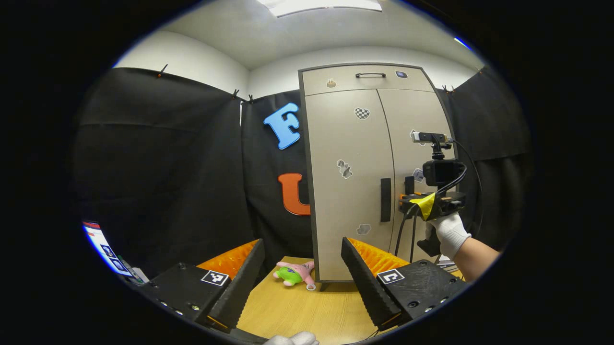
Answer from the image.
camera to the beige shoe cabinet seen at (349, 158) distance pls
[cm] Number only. 45.2
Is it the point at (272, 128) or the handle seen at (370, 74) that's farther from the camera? point at (272, 128)
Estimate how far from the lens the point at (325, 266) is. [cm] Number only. 49.1
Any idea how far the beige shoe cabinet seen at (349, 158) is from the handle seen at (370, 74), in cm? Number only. 38.1
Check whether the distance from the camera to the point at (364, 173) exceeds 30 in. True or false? False.
